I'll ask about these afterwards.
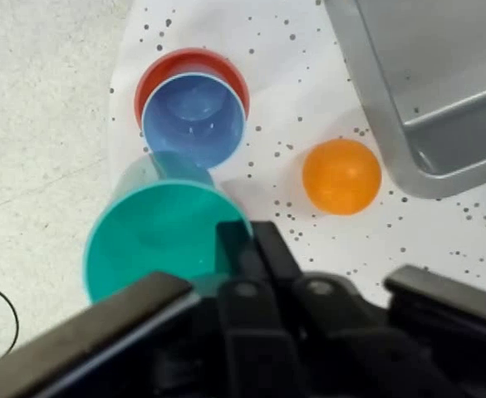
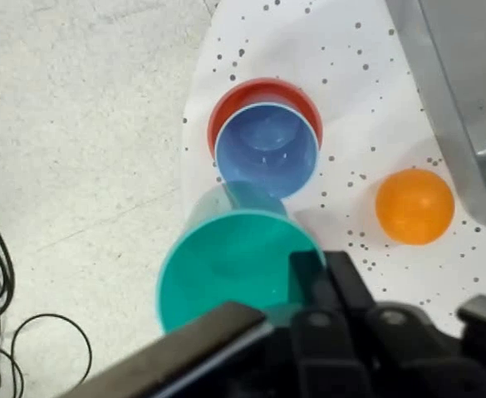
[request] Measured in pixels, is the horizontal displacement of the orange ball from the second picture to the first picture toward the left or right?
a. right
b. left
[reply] b.
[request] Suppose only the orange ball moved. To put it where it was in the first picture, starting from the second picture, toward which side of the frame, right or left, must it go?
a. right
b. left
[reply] b.
